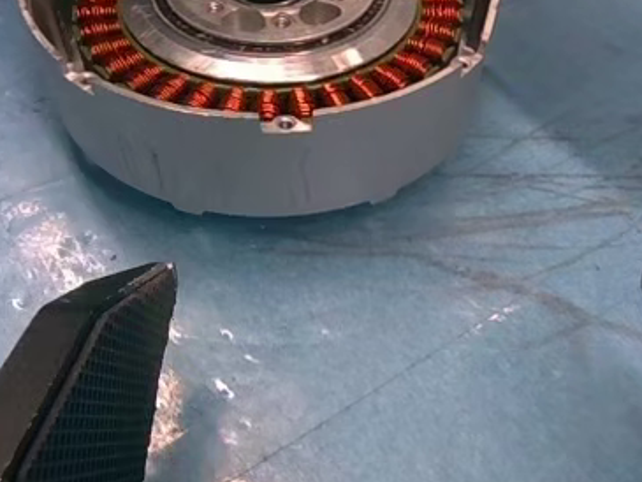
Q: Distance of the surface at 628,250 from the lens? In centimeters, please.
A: 13.4
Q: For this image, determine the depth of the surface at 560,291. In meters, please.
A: 0.129
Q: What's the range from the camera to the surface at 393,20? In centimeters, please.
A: 13.5
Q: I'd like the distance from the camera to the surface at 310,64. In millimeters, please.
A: 126
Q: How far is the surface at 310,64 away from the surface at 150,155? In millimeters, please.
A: 33
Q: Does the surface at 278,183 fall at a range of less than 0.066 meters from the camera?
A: No
